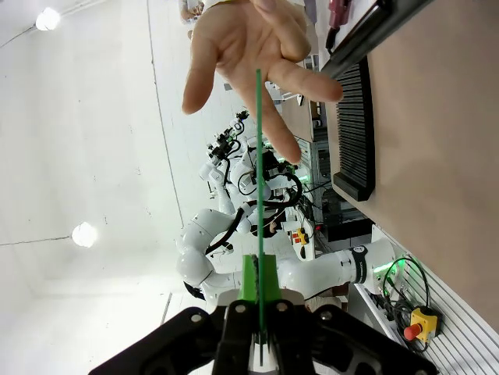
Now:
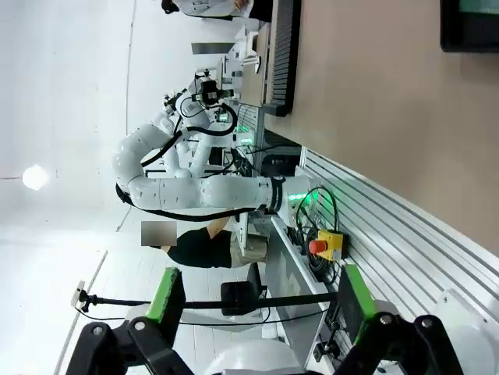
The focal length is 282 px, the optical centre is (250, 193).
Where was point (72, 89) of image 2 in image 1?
[105, 136]
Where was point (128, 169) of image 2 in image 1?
[196, 269]
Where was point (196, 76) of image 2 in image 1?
[250, 149]
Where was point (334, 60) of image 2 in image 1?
[440, 160]
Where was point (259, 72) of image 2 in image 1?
[302, 105]
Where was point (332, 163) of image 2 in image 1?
hidden
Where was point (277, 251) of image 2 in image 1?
[361, 310]
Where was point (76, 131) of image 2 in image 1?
[119, 177]
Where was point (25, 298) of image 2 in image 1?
[93, 352]
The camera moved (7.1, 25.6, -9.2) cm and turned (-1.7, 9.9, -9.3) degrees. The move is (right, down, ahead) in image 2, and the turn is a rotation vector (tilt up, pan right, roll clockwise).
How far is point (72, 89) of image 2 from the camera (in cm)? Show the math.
Match in image 1: (105, 136)
Lens distortion: too large to triangulate
Estimated depth ≈ 431.4 cm
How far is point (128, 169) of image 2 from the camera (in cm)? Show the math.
Match in image 1: (196, 269)
Lens distortion: too large to triangulate
Estimated depth ≈ 91.3 cm
